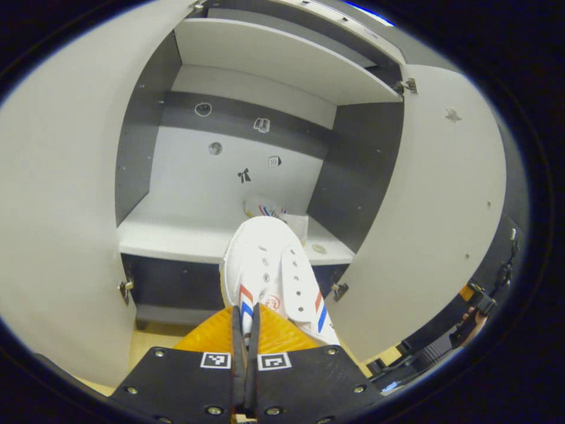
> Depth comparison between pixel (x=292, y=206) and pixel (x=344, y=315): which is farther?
pixel (x=292, y=206)
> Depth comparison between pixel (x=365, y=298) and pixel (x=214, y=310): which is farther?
pixel (x=365, y=298)
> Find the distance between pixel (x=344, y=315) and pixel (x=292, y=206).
~43.0 cm
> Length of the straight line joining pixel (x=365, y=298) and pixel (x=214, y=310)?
~39.1 cm
